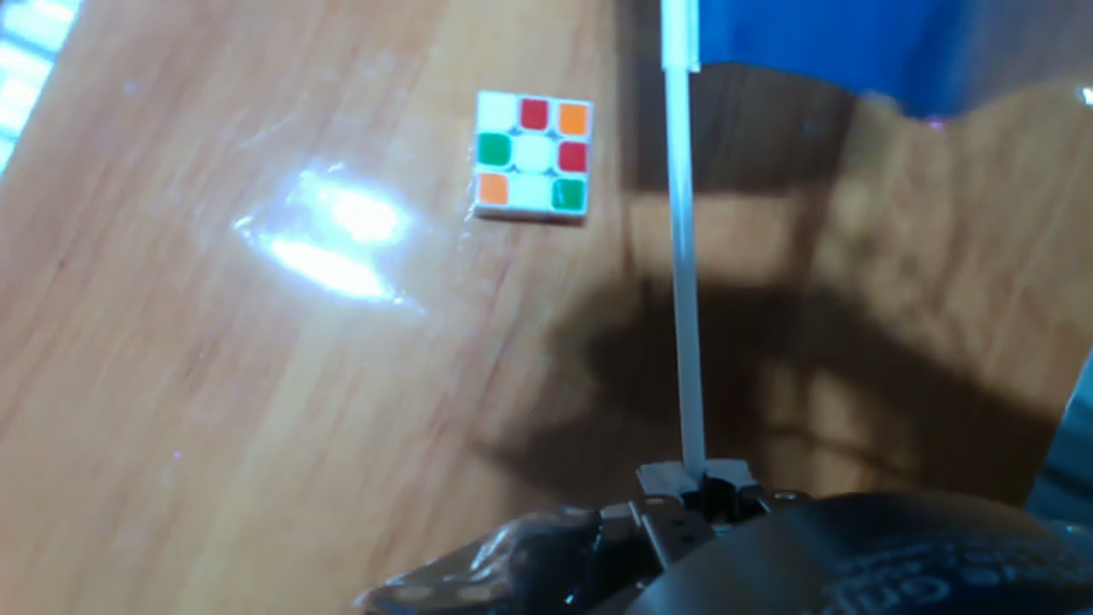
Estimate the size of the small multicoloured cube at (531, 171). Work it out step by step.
Physical size ≈ 5.7 cm
Endpoints: (529, 218), (535, 98)
Size in pixels = √((535 - 529)² + (218 - 98)²) = 120 px
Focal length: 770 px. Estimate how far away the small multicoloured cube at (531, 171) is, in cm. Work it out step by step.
Distance = focal length · physical size / size in pixels = 770 · 5.7 / 120 = 36.6 cm
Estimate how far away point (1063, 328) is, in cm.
48.3
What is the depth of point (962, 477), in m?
0.476
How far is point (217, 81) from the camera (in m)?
0.402
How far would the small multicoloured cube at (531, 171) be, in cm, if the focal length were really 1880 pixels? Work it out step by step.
Distance = focal length · physical size / size in pixels = 1880 · 5.7 / 120 = 89.3 cm
